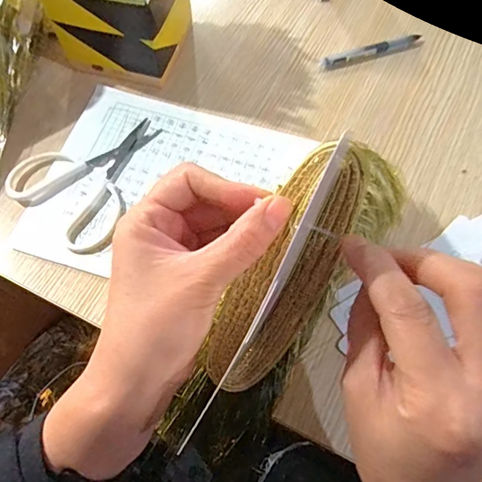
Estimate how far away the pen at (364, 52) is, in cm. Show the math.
Opposite edges: (320, 65), (420, 39)
Real size parallel to the image plane ~ 11.1 cm
Size in pixels = sqrt((420 - 320)**2 + (65 - 39)**2) = 103 px
Focal length ~ 430 px
Depth = focal length * real size / size in pixels = 430 * 11.1 / 103 = 46.3 cm
